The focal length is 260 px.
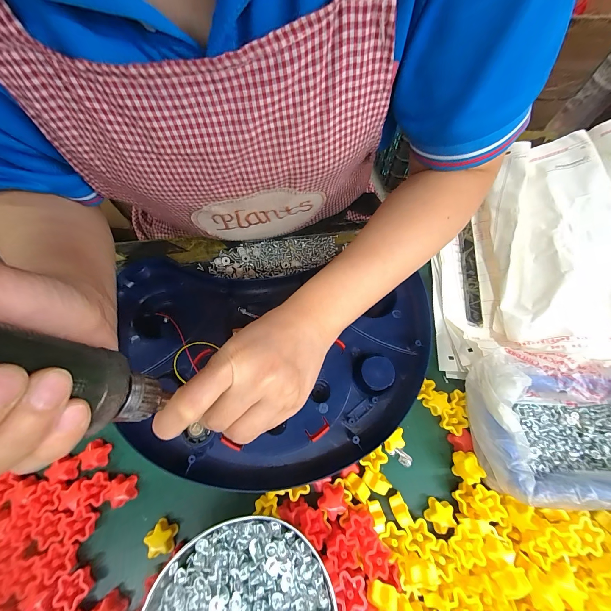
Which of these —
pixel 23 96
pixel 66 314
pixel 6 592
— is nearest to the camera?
pixel 66 314

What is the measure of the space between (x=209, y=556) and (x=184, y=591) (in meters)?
0.027

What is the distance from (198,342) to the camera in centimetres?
27.1

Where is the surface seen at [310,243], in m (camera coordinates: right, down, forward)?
(0.007, -0.084, 0.357)

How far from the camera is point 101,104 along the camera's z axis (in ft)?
0.513

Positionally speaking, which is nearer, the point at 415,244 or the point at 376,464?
the point at 415,244

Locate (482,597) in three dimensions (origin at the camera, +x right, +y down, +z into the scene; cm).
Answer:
(14.1, 23.3, 21.1)

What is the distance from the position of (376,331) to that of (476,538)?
19.4 cm

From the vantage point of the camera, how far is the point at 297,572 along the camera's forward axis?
19.6 cm

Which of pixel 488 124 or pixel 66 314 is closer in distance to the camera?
pixel 66 314

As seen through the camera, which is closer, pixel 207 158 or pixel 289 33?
pixel 289 33

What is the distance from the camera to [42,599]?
0.212 meters

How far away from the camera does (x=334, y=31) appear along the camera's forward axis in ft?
0.457

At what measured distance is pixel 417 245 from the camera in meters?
0.220

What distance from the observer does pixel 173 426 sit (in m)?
0.135

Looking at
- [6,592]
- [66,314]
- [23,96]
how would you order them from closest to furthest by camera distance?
[66,314] → [23,96] → [6,592]

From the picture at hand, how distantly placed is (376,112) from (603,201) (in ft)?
0.931

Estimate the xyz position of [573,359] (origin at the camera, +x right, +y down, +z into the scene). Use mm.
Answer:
(249, 51, 247)

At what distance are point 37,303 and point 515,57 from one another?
281 millimetres

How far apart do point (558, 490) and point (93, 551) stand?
40.0 cm

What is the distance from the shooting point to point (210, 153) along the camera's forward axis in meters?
0.178

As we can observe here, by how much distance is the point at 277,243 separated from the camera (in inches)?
13.85

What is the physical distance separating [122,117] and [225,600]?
0.332 meters
